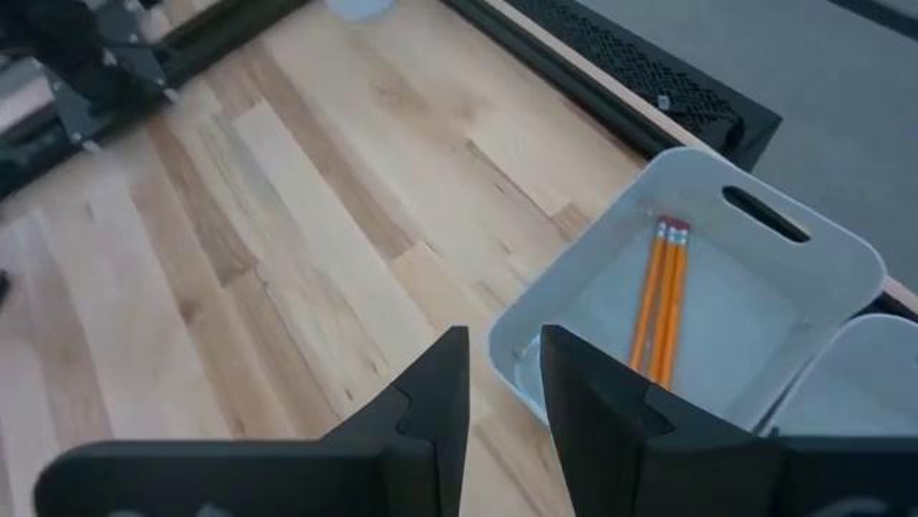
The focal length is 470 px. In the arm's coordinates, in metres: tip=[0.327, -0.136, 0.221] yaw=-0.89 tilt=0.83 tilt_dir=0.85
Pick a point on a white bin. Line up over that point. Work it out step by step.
White bin: pixel (776, 289)
Spot straight below the gripper: (536, 436)
Offset right in the image ≈ 0.172 m
Offset up in the image ≈ 0.093 m
Image right, in the arm's axes = (cos(yaw), sin(yaw)) = (cos(-0.89), sin(-0.89)) = (0.629, -0.777)
Image up, in the arm's axes = (-sin(yaw), cos(yaw)) = (0.777, 0.629)
Move = offset right × image right + offset up × image up = 0.172 × (0.629, -0.777) + 0.093 × (0.777, 0.629) = (0.180, -0.075) m
New position = tip + move = (0.327, -0.136) + (0.180, -0.075) = (0.507, -0.211) m
Length of the move = √(0.180² + (-0.075)²) = 0.195 m
Already lined up (within 0.02 m)? 0.195 ≥ 0.02, so no
